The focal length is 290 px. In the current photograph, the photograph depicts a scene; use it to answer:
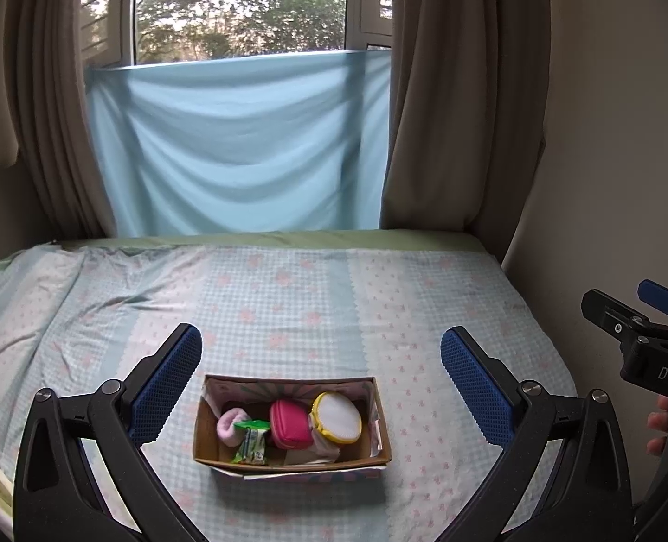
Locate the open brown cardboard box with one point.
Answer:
(291, 462)

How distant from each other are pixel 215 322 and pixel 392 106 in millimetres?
852

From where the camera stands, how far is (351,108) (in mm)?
910

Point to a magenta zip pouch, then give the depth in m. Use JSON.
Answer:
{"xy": [289, 425], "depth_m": 0.470}

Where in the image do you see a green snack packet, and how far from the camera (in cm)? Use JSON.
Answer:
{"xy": [251, 442], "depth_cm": 43.9}

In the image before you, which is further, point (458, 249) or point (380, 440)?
point (458, 249)

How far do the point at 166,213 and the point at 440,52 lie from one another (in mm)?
1204

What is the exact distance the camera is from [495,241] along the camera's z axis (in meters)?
1.068

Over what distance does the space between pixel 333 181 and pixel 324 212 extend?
137 mm

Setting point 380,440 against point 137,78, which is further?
point 137,78

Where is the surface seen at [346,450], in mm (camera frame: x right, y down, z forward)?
(28, 369, 501)

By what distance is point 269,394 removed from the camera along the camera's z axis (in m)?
0.529

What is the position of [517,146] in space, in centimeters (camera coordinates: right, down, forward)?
(67.0, -43.2, 80.6)

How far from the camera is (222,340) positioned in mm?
706

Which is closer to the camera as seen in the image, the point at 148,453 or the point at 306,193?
the point at 148,453

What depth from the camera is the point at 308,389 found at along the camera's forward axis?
521 mm

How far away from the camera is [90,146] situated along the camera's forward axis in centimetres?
75.8

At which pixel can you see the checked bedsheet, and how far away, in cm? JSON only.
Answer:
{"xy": [298, 296], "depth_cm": 84.8}

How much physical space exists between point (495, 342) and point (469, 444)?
32.5cm

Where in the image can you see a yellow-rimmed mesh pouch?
[337, 417]

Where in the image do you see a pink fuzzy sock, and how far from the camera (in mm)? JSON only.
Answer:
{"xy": [228, 424], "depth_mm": 475}

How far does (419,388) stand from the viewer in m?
0.626

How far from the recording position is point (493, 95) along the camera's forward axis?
0.680 m
